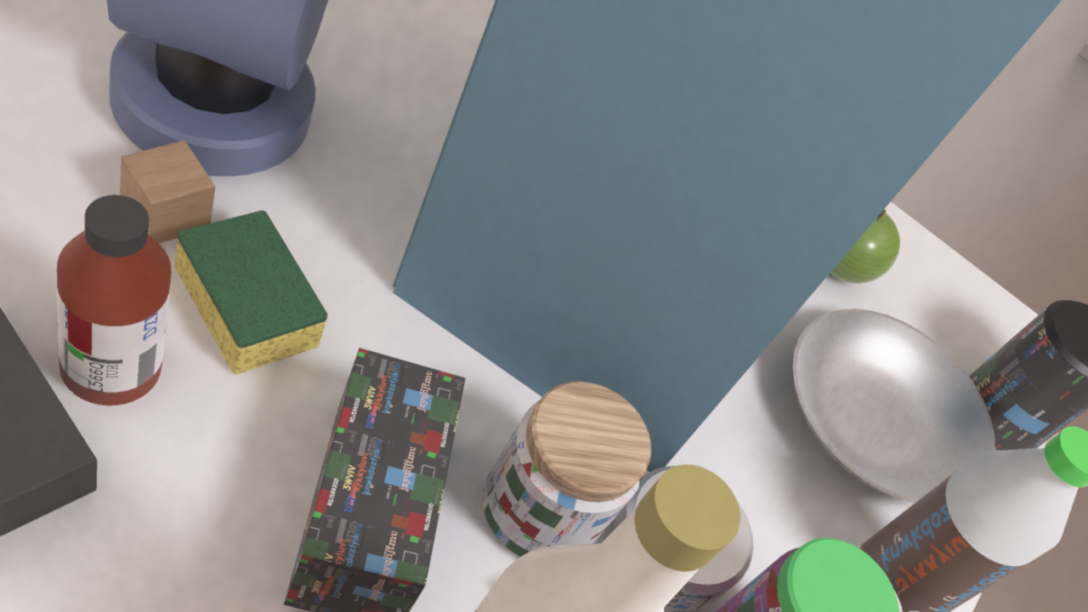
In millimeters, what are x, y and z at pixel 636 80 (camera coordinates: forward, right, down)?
(544, 46, -112)

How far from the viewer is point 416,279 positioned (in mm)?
722

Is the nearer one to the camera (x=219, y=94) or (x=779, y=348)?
(x=219, y=94)

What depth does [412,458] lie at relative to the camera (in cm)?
59.5

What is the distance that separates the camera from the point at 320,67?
0.851 metres

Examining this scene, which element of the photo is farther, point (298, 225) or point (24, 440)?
point (298, 225)

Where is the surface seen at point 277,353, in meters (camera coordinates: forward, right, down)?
(0.673, -0.164, 0.029)

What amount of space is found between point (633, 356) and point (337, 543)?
0.214 metres

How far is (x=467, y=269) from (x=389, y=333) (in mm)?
74

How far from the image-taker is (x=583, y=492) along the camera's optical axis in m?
0.589

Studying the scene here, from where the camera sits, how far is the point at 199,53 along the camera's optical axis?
0.696 metres

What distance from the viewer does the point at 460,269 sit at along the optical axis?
69.5 cm

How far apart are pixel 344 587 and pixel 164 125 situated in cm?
34.0

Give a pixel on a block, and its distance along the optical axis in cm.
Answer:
(168, 189), 68.1 cm

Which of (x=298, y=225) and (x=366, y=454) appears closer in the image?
(x=366, y=454)

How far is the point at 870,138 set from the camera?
0.500 m

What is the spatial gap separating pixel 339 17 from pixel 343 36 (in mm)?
22

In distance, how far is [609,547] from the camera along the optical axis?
1.234ft
